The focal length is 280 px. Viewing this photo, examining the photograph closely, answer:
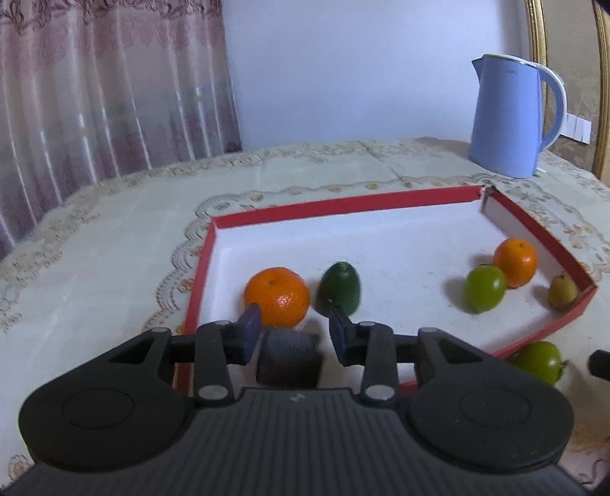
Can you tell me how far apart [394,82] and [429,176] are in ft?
2.445

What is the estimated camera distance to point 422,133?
1.002 meters

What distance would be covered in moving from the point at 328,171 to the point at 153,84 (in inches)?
29.62

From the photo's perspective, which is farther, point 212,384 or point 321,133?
point 321,133

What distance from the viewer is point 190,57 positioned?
0.899 m

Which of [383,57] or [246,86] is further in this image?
[246,86]

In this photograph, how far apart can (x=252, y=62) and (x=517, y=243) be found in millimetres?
1192

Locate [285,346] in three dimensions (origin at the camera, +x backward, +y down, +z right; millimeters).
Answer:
(-134, 52, -6)

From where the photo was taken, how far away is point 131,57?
0.631 m

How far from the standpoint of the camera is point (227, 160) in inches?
20.70

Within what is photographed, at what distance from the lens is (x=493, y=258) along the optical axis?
7.89 inches

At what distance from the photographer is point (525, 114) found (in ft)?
1.139

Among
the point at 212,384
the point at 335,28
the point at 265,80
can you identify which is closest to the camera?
the point at 212,384

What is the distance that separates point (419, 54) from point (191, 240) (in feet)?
3.424

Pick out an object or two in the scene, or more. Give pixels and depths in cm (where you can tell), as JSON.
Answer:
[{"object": "light green round fruit", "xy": [484, 288], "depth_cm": 16.7}, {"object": "dark green pointed fruit", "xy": [339, 288], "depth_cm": 17.8}, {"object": "orange mandarin", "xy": [277, 297], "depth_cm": 17.0}, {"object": "small tan fruit", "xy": [563, 291]}]

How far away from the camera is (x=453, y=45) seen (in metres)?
0.743

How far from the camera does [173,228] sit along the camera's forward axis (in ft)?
1.064

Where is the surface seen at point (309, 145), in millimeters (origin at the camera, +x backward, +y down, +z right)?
(-569, -202, 25)
